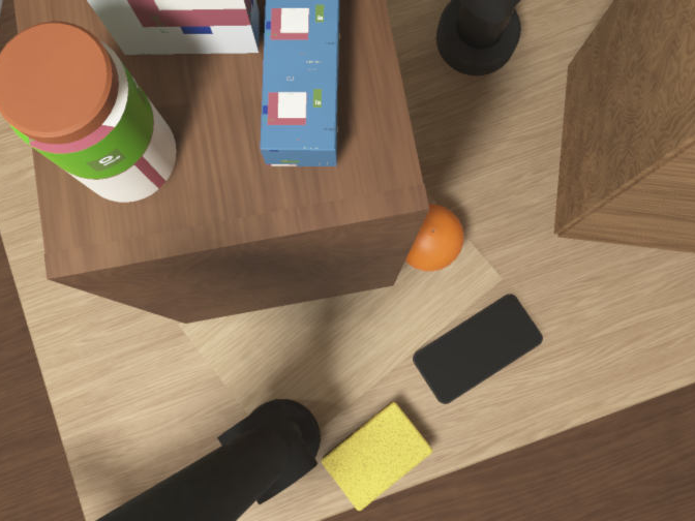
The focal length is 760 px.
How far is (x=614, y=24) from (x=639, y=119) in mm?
158

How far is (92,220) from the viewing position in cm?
49.1

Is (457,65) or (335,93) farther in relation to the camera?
(457,65)

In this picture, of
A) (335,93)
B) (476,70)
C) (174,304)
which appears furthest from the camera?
(476,70)

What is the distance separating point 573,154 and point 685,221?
15.0cm

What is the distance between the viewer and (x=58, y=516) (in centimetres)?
176.2

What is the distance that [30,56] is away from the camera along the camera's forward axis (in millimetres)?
366

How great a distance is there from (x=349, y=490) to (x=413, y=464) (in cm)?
7.6

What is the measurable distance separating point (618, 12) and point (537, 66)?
0.19 m

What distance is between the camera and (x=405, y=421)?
0.84 metres

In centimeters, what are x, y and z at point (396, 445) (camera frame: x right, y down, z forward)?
(5.4, 20.3, 83.8)

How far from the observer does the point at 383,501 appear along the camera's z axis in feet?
5.79

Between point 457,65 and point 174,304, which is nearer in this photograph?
point 174,304

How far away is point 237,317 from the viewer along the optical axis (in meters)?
0.90

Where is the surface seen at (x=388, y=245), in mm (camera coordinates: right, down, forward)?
(32, -12, 603)

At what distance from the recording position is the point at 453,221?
851 mm

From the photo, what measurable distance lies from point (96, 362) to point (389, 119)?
55.3 centimetres

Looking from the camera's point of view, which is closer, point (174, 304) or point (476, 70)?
point (174, 304)

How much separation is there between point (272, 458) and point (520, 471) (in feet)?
4.18

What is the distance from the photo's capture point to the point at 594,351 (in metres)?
0.89

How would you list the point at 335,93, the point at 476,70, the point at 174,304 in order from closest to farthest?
1. the point at 335,93
2. the point at 174,304
3. the point at 476,70

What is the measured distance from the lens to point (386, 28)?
0.51 m

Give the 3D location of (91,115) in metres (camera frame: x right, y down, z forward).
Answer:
(-0.124, -0.070, 0.362)
